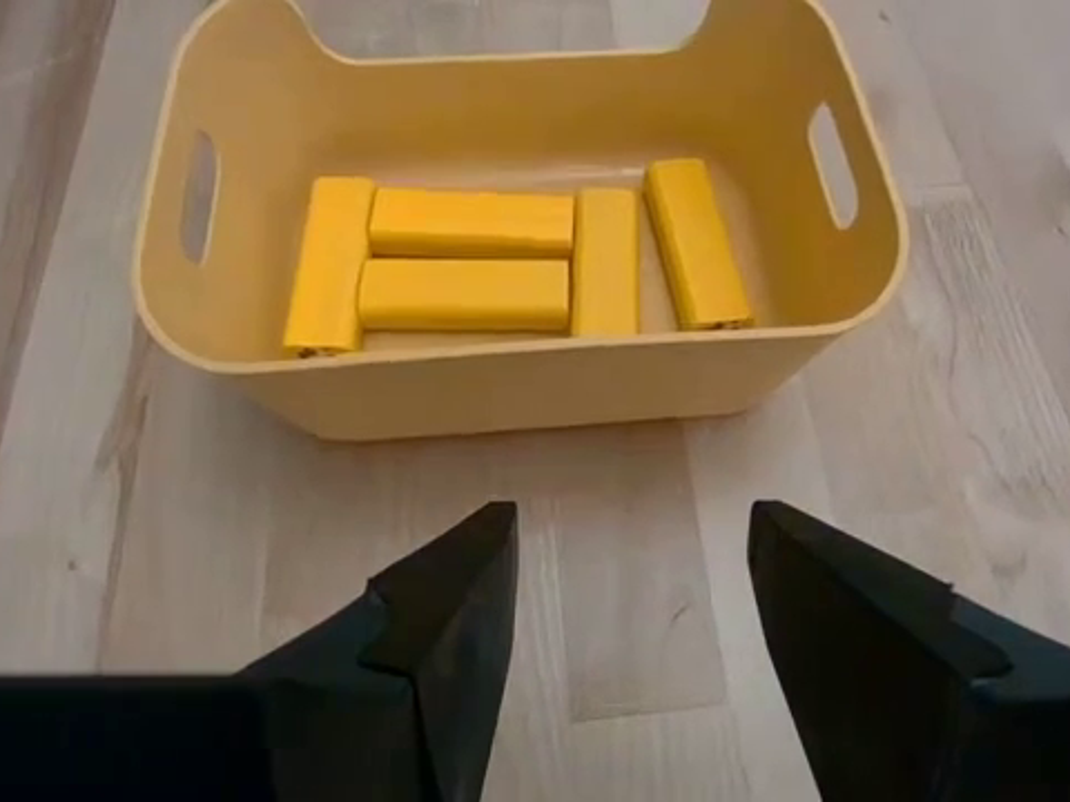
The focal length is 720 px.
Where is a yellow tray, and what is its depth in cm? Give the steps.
Location: (502, 388)
Edges: (143, 220), (901, 220)
Size in the image = 901 - 143 = 758 px
Actual size ~ 20.1 cm
Depth = focal length * actual size / size in the image = 720 * 20.1 / 758 = 19.1 cm
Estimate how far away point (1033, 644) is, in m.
0.06
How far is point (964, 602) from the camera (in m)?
0.07
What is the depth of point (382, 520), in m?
0.23
